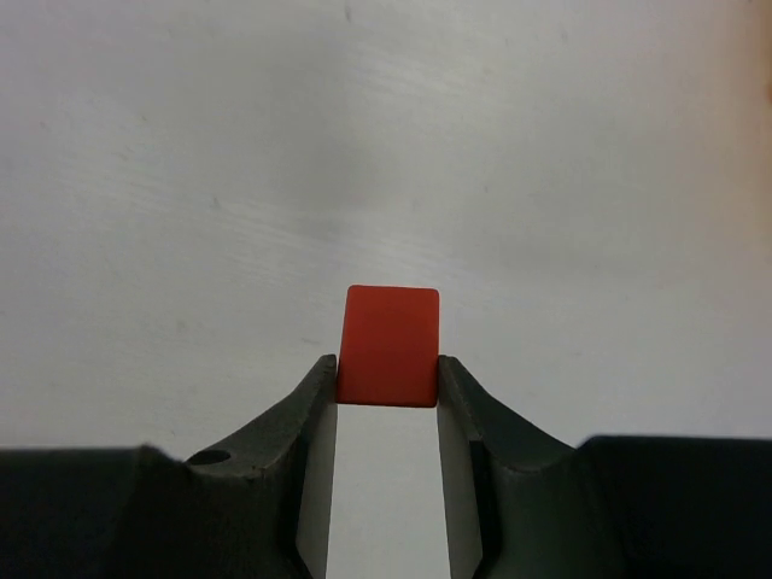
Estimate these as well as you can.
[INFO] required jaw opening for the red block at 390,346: 28 mm.
